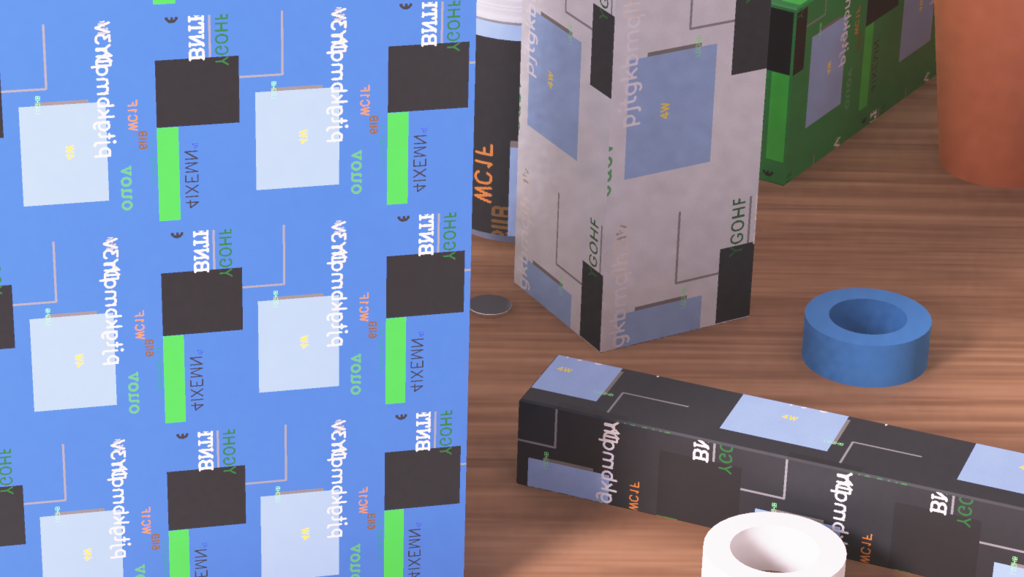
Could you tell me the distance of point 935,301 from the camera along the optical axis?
1.274 meters

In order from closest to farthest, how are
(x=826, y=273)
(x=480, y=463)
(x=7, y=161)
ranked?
(x=7, y=161) < (x=480, y=463) < (x=826, y=273)

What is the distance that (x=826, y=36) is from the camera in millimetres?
1371

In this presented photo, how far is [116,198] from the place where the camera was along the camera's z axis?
3.138 feet

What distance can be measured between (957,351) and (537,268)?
179 millimetres

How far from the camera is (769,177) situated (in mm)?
1377

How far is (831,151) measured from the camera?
4.626ft

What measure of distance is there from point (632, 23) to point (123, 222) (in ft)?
0.908

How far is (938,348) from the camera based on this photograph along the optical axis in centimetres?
123.5

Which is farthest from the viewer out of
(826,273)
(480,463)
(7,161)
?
(826,273)

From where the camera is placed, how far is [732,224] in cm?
123.0

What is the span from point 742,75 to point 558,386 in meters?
0.165

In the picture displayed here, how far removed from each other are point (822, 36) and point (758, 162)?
0.162 meters

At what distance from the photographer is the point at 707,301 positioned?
1.240 m

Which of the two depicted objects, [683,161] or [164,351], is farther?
[683,161]

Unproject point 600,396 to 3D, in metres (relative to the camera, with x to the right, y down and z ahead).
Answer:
(0.033, 0.040, 1.114)

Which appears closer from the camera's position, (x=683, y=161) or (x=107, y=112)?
(x=107, y=112)

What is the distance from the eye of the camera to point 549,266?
1246mm

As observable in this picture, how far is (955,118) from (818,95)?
6.4 centimetres

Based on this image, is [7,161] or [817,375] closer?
[7,161]

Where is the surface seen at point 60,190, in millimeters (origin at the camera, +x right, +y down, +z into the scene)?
(-144, -31, 951)

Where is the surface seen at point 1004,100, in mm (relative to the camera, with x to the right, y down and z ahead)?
(224, -85, 1355)

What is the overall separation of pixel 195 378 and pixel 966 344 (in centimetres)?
38.4
